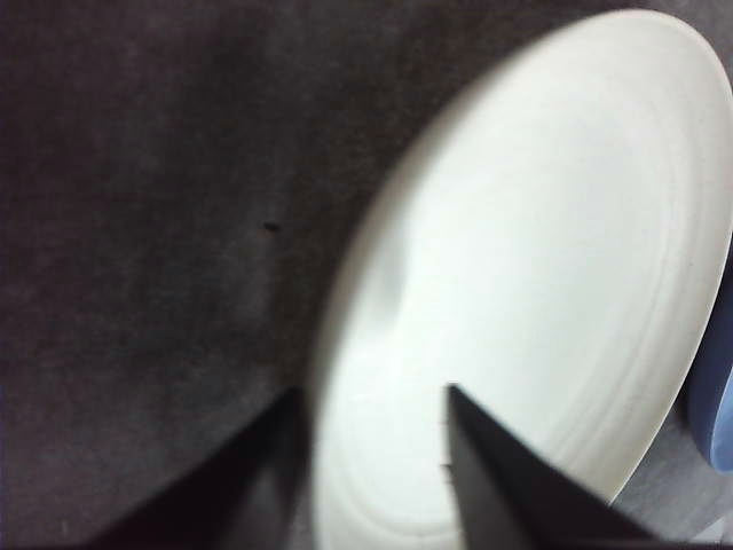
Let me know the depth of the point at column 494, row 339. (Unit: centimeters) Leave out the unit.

16.5

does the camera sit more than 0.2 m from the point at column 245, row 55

no

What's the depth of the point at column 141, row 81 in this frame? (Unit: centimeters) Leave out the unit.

9.7

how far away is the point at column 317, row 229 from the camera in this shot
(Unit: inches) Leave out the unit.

5.0

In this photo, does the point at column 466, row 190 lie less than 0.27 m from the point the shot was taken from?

yes

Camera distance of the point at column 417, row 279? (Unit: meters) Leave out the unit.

0.137

